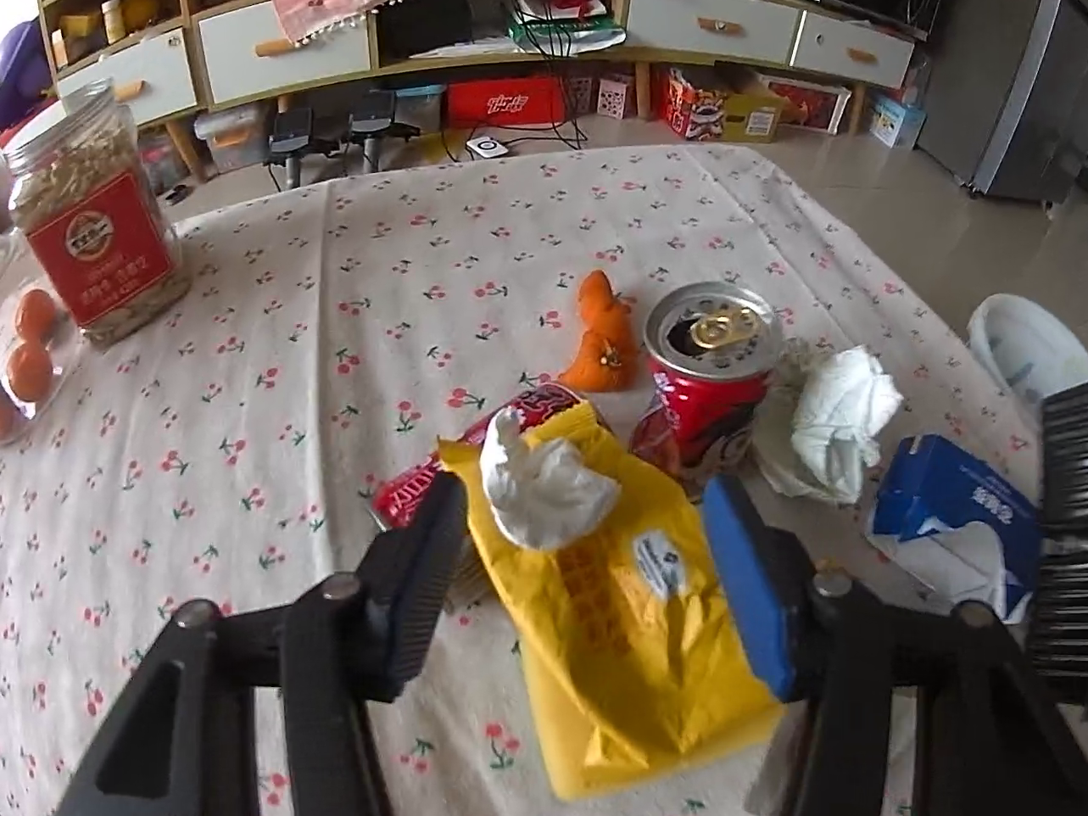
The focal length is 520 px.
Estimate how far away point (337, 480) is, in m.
0.200
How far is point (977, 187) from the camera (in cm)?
124.5
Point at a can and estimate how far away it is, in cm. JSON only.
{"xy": [711, 338], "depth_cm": 17.2}
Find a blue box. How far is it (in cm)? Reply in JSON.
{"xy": [937, 488], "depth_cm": 20.0}
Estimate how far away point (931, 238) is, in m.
1.037
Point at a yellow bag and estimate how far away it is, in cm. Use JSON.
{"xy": [640, 683], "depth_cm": 12.5}
